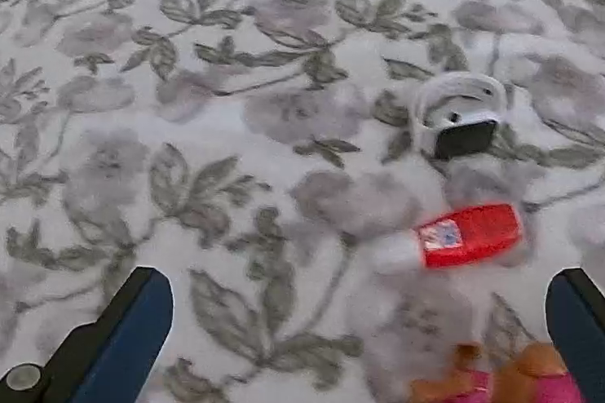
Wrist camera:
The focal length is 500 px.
Q: Would rotating the camera to the left push the red bottle at pixel (473, 232) further from the centre of view?
A: yes
Q: Because of the white smartwatch, which side of the frame is the safe lane, right or left?
A: left
Q: Could the gripper sweep through the whole left half of the photo and hit the white smartwatch?
A: no
